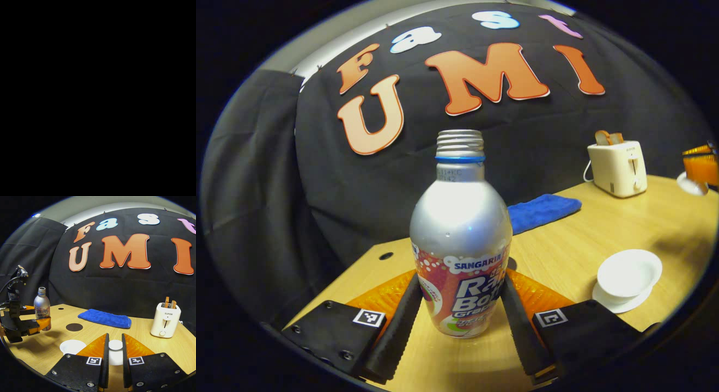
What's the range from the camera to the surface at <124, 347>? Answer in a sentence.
The surface at <124, 347> appears at a camera distance of 0.092 metres.
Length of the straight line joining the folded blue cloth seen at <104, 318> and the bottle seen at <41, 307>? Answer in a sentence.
The real-world distance between the folded blue cloth seen at <104, 318> and the bottle seen at <41, 307> is approximately 0.400 metres.
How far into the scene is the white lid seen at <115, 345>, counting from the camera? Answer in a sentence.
From the look of it, the white lid seen at <115, 345> is 0.102 metres from the camera.
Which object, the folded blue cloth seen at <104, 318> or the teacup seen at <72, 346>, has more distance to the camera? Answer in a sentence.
Comparing the teacup seen at <72, 346> and the folded blue cloth seen at <104, 318>, the more distant object is the folded blue cloth.
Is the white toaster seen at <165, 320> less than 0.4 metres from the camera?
Yes
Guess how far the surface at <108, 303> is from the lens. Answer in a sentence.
In camera coordinates, the surface at <108, 303> has a depth of 0.652 metres.
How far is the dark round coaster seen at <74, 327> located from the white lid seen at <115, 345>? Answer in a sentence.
The vector from the dark round coaster seen at <74, 327> to the white lid seen at <115, 345> has a length of 0.406 metres.
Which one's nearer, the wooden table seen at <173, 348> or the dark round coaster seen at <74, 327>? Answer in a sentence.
In this photo, of the wooden table seen at <173, 348> and the dark round coaster seen at <74, 327>, the one closer to the camera is the wooden table.
